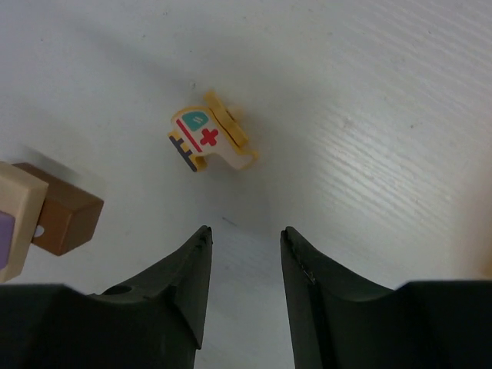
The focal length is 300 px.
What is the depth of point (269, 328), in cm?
19.1
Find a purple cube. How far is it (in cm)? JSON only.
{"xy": [8, 221], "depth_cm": 14.7}
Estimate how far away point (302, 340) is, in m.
0.093
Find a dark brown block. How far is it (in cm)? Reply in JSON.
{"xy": [71, 211], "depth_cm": 16.4}
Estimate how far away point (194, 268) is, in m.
0.100
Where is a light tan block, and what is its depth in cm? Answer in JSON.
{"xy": [23, 192], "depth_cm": 14.8}
